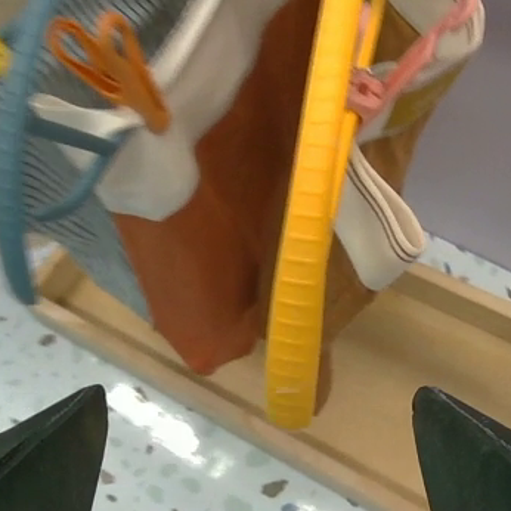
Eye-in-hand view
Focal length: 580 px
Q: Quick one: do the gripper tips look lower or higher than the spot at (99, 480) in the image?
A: higher
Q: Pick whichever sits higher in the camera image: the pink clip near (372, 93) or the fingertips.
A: the pink clip near (372, 93)
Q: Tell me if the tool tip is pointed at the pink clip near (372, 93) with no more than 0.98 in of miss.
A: no
